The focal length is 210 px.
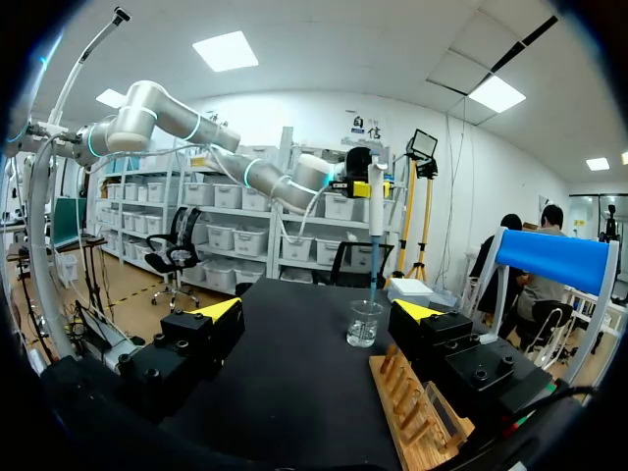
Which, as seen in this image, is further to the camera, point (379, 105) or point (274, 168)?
point (379, 105)

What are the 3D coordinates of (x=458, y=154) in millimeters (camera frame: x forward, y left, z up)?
(2194, -1899, 1020)

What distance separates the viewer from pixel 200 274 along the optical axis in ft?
6.41

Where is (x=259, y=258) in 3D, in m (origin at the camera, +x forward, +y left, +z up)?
(1.890, 0.553, -0.268)

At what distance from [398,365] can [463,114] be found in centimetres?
314.8

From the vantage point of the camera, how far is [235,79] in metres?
2.01

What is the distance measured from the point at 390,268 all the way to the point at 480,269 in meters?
0.94

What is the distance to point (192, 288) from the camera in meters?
2.02

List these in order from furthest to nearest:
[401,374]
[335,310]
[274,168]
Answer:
[274,168]
[335,310]
[401,374]

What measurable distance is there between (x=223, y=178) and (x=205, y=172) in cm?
30.5

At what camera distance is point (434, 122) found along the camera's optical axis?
219.0 cm

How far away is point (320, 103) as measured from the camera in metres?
2.27

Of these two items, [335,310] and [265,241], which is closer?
[335,310]

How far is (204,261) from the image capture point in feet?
6.77

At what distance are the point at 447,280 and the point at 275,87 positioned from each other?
3437mm

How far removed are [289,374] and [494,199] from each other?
10.950ft

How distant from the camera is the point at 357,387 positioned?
24.5 centimetres

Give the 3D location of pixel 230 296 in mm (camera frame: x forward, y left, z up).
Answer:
(2040, 963, -730)

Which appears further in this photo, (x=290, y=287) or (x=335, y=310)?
(x=290, y=287)

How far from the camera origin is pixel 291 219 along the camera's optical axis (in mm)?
1867

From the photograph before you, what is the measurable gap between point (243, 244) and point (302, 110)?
5.784 feet

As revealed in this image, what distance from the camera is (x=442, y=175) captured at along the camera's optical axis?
7.320 ft

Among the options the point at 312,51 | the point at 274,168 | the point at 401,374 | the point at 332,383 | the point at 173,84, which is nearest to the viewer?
the point at 401,374
